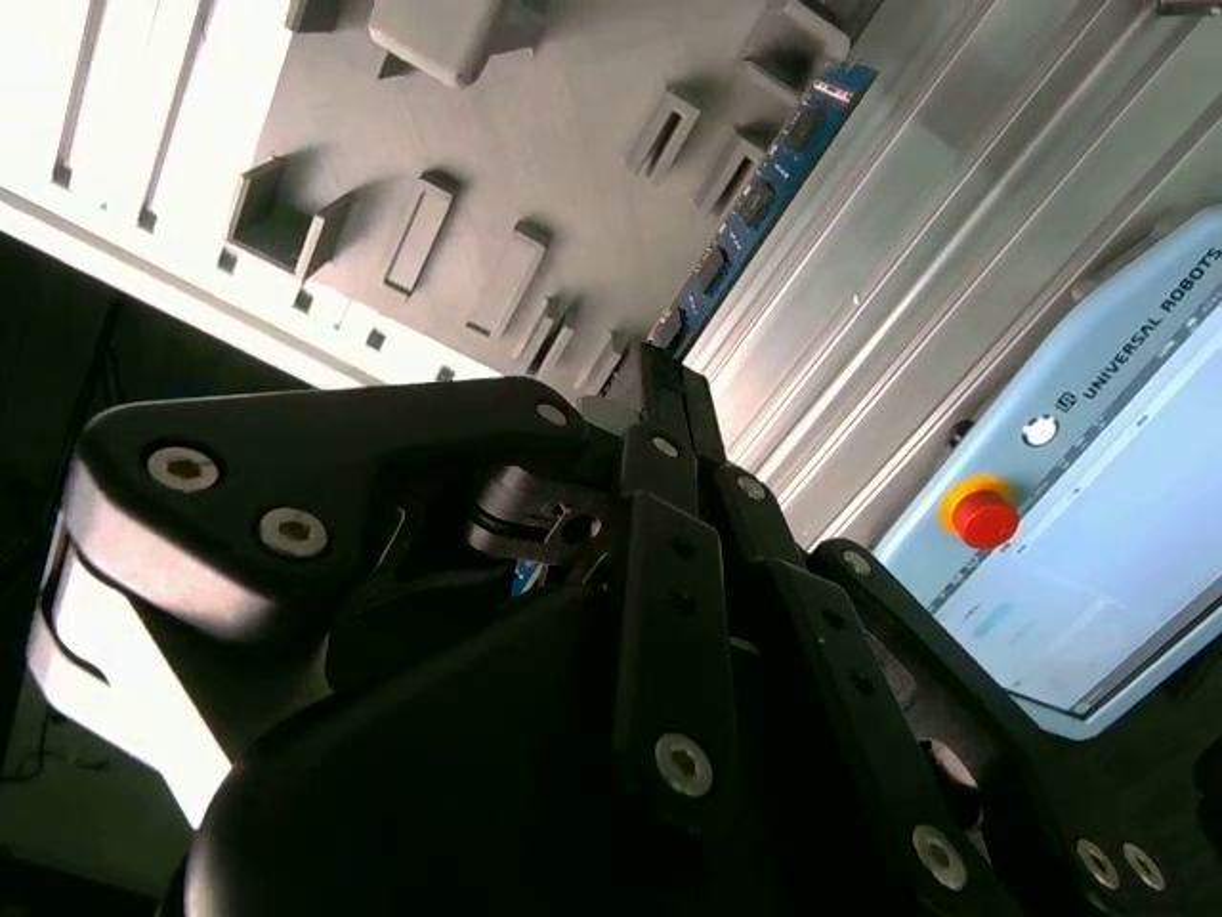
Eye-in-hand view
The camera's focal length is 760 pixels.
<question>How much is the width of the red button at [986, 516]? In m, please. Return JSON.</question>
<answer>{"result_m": 0.030}</answer>
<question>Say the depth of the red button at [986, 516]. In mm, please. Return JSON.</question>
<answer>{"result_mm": 368}</answer>
